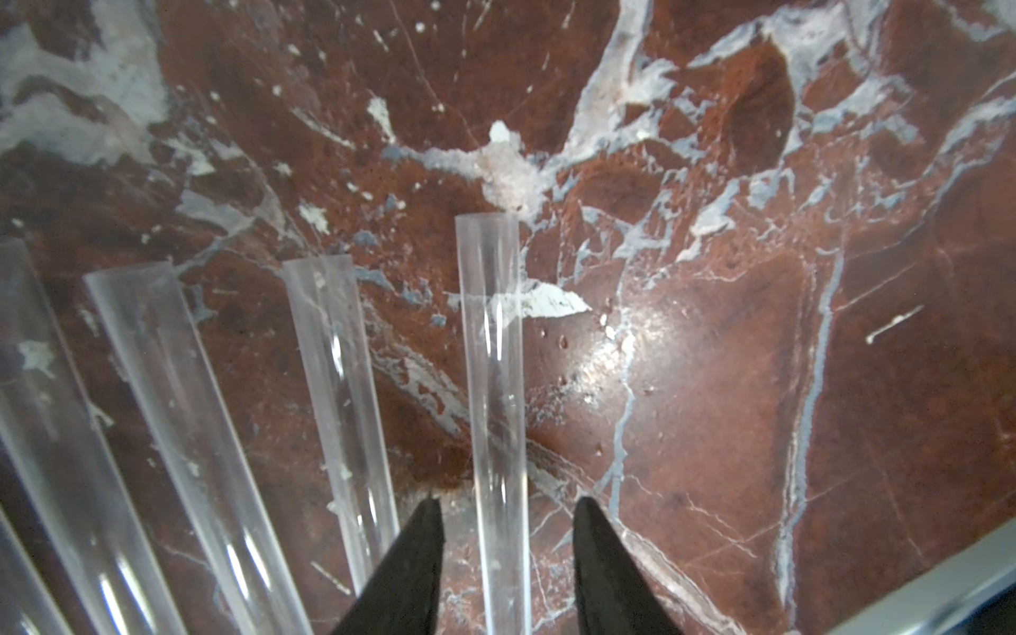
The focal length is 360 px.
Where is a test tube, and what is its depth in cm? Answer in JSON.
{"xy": [484, 232], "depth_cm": 9.4}
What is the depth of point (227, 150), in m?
0.088
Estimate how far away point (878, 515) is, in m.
0.118
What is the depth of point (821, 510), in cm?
11.6
